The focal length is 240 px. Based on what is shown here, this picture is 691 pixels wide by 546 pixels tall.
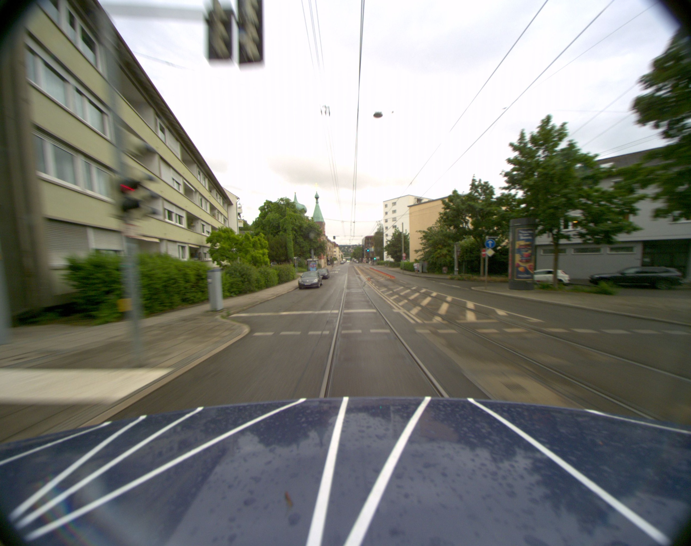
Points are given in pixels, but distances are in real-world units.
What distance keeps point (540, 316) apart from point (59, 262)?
1564 centimetres

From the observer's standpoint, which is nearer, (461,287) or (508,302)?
(508,302)

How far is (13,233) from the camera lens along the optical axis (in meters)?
6.95

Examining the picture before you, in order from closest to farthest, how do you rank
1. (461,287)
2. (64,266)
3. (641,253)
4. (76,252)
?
(64,266), (76,252), (461,287), (641,253)

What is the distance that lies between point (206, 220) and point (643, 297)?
35834mm

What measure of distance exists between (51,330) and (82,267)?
199 cm

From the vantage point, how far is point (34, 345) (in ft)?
18.7

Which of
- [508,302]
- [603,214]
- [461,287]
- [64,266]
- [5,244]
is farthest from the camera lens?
[461,287]

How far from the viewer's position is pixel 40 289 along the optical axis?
722cm

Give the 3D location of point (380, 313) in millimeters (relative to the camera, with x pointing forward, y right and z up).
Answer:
(9611, 1336, -1486)

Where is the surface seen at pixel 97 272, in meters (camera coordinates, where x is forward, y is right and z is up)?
(7.43, -7.62, 0.09)

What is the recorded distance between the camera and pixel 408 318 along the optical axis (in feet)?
28.3

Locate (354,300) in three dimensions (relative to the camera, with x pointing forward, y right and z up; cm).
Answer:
(1309, 39, -135)

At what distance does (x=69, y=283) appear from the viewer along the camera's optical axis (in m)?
7.17

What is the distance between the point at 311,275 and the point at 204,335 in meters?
17.5

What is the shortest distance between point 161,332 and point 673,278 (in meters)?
30.4

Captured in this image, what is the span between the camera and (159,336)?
6401 millimetres

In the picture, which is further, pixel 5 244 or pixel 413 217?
pixel 413 217

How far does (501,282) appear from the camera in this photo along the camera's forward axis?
25.3 metres

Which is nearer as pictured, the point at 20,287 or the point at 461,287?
the point at 20,287

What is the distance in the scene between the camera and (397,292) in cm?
1735

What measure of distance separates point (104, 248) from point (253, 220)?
55.1 metres

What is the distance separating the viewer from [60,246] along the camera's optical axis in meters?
8.13
